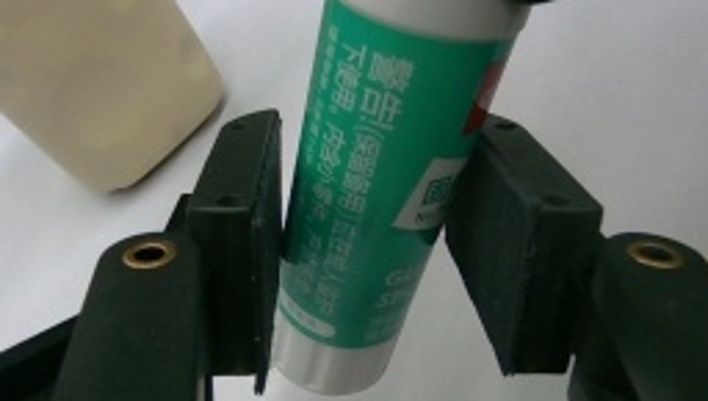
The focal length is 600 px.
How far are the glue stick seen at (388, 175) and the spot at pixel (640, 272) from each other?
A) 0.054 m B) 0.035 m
B
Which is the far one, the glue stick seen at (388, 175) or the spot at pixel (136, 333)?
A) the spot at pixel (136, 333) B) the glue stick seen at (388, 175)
B
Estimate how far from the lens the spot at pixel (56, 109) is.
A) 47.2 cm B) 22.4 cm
B
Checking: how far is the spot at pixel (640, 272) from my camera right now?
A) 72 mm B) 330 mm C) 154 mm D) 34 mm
A
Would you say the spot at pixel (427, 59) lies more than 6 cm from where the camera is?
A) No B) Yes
B
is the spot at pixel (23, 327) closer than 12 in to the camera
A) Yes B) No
A
